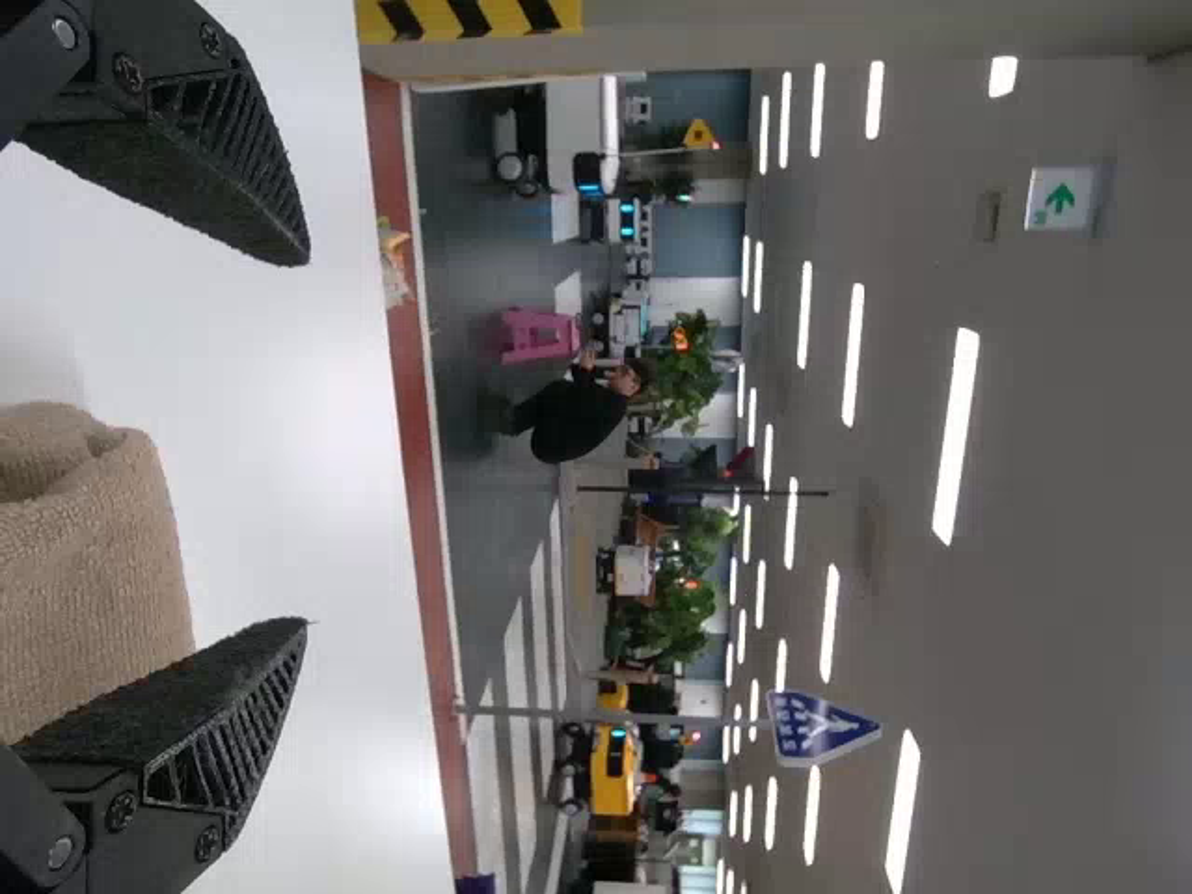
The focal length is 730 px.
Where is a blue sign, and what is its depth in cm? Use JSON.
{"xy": [816, 731], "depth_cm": 335.5}
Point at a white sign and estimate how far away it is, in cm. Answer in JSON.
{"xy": [1062, 203], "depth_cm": 278.6}
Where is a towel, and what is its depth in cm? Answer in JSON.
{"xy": [94, 587], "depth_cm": 22.6}
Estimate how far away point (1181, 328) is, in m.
2.377
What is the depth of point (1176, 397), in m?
2.398
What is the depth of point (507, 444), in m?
4.843
